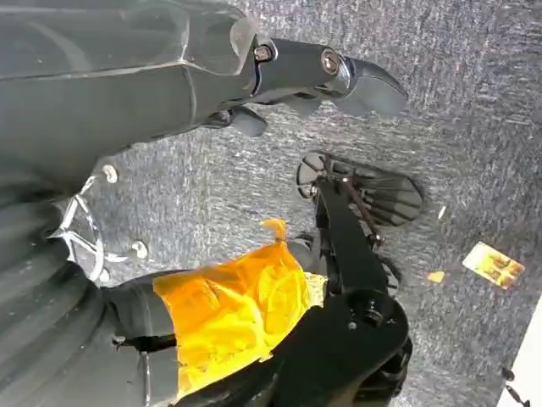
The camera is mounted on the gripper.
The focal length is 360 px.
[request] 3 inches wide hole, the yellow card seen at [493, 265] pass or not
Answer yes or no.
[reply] Yes.
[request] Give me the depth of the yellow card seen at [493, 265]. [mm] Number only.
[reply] 630
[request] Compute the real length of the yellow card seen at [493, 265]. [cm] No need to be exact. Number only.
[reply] 9
